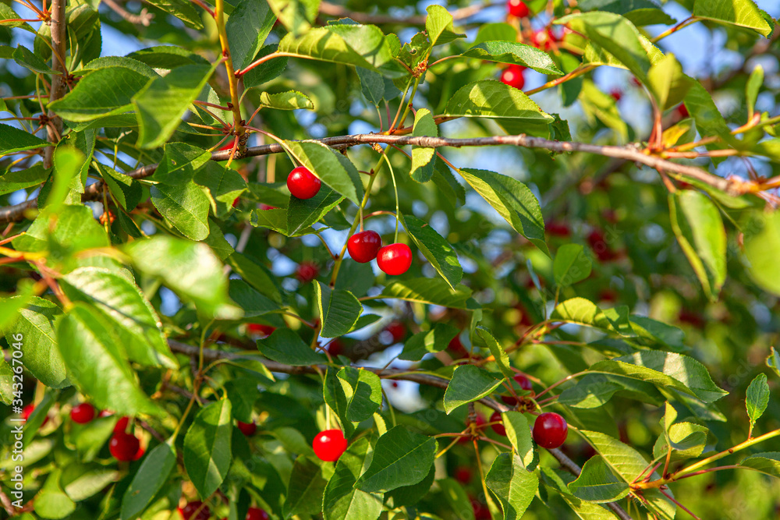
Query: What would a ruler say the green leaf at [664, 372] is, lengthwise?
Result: 7.1 centimeters
